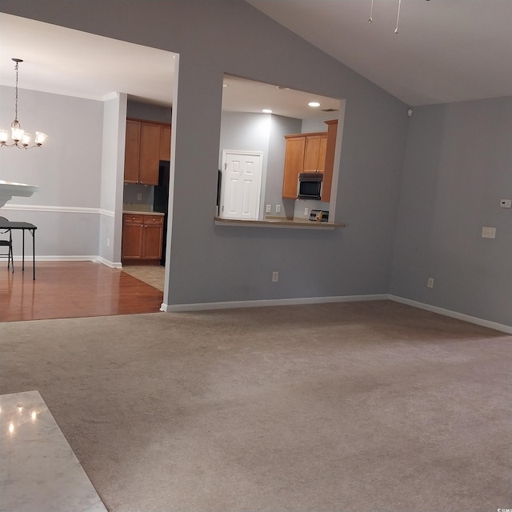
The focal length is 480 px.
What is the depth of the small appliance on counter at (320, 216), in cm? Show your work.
Edge pixels: (309, 215), (328, 216)
Actual size ≈ 31.6 cm
Size in the image = √((328 - 309)² + (216 - 215)²) = 19 px
Depth = focal length × actual size / size in the image = 480 × 31.6 / 19 = 798.3 cm
